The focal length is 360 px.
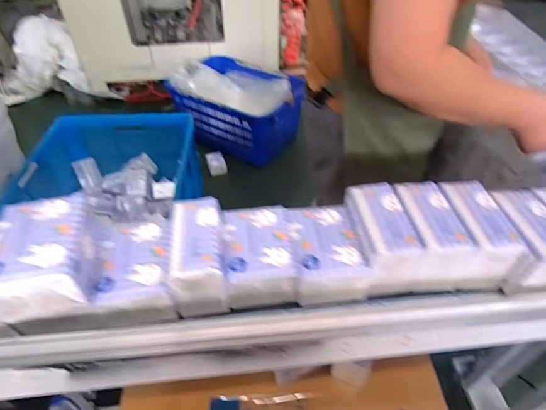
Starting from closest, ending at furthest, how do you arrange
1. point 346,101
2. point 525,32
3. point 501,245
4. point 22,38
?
point 501,245
point 346,101
point 525,32
point 22,38

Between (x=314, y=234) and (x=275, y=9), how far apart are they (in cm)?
203.4

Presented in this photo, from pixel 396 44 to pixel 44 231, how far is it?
50.0 centimetres

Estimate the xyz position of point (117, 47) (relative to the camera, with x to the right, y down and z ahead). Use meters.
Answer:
(-0.924, -0.939, 2.141)

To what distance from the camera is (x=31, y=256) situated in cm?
35.1

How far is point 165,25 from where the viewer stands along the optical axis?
2347 millimetres

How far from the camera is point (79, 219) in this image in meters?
0.397

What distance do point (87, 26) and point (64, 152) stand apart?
0.984 meters

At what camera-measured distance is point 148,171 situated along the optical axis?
1.521 m

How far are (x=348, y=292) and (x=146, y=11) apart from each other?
7.978ft

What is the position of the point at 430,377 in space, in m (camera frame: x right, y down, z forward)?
(0.320, 0.351, 0.730)

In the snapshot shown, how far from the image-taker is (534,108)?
525mm

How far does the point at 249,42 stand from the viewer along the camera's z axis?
7.347 feet

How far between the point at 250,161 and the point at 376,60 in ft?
5.198

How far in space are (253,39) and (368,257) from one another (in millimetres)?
2115

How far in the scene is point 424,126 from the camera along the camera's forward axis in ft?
2.405

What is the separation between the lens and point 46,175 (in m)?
1.441

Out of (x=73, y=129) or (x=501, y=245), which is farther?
(x=73, y=129)

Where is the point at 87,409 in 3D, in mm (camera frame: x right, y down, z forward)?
(-522, 577, 1012)

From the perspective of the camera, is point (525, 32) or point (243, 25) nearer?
point (525, 32)

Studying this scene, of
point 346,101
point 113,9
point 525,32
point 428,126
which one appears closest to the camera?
point 346,101

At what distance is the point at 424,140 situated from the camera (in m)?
0.754
